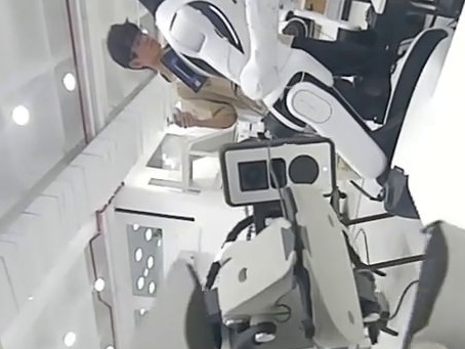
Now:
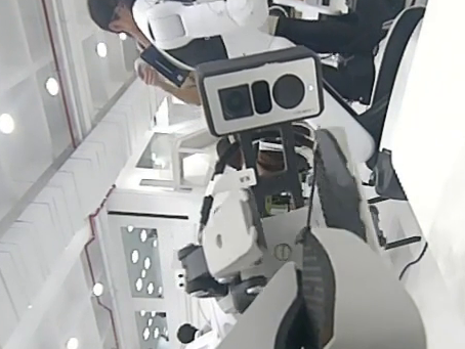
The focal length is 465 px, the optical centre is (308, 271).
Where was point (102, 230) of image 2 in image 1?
[108, 227]
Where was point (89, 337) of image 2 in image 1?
[87, 332]
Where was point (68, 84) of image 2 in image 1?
[85, 80]
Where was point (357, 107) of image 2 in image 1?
[371, 125]
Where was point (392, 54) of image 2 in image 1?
[409, 73]
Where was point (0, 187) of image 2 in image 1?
[10, 178]
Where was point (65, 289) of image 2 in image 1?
[66, 282]
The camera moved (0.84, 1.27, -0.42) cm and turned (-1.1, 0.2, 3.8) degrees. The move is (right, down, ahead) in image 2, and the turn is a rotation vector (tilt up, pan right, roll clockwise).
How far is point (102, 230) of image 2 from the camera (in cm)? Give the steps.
Same point in image 1: (108, 227)
Lens distortion: small
Corrected for the turn = (108, 227) rotated by (1.1, -0.2, -3.8) degrees = (103, 231)
Disparity in x = 103 - 102 = 1 px, too small to triangulate
Depth by eye ~ 583.1 cm
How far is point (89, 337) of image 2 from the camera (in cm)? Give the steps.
Same point in image 1: (87, 332)
Lens distortion: small
Corrected for the turn = (87, 332) rotated by (1.1, -0.2, -3.8) degrees = (90, 338)
Disparity in x = 90 - 89 = 1 px, too small to triangulate
Depth by eye ~ 613.3 cm
